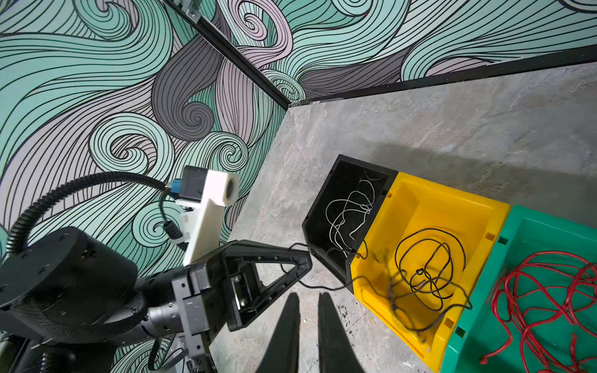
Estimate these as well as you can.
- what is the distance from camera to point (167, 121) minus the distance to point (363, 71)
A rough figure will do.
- 8 centimeters
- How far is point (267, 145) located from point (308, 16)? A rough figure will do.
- 44 centimeters
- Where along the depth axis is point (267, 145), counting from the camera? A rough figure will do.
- 81 centimeters
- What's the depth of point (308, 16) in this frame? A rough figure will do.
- 45 centimeters
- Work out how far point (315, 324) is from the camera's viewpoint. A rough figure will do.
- 38 centimeters
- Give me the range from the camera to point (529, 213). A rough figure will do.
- 19 centimeters
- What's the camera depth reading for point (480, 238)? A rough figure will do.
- 27 centimeters
